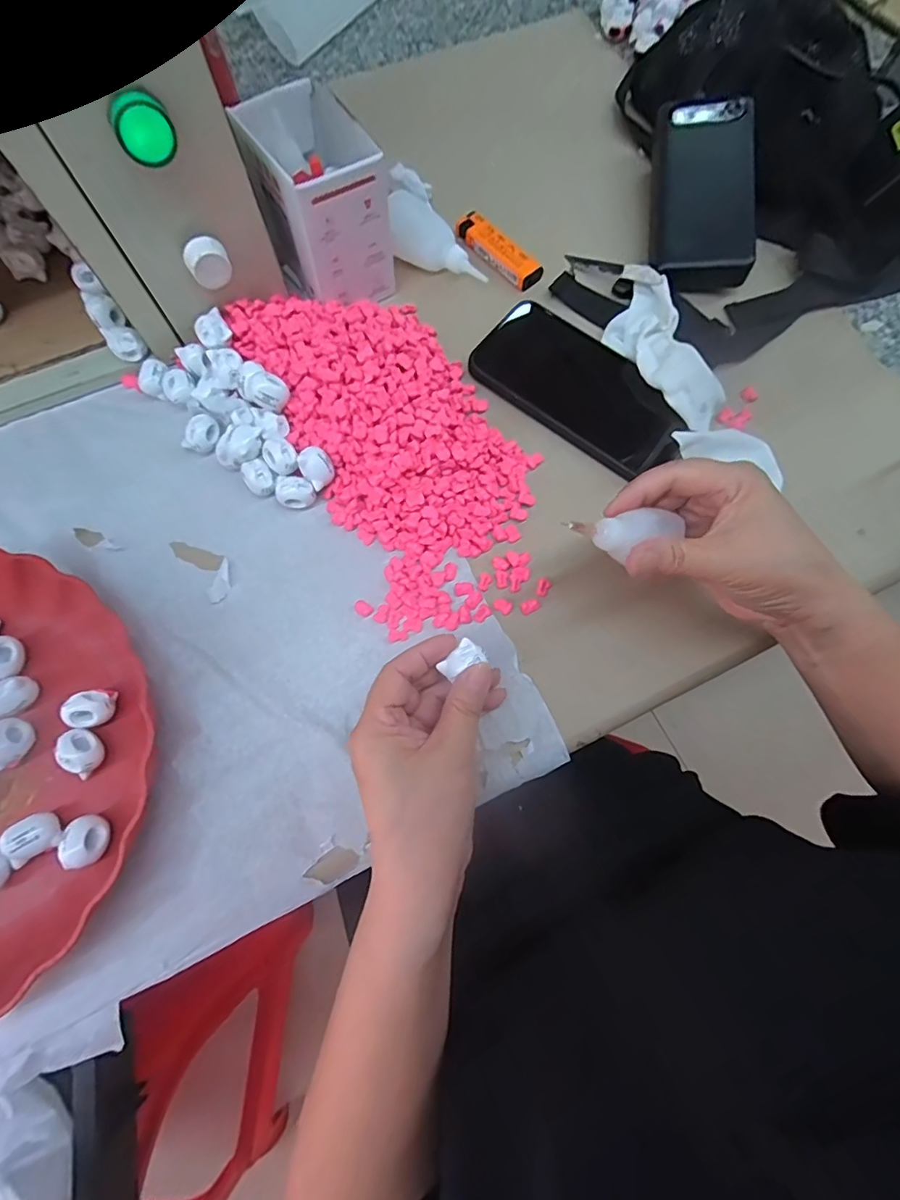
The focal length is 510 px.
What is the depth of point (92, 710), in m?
0.285
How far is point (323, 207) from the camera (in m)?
0.315
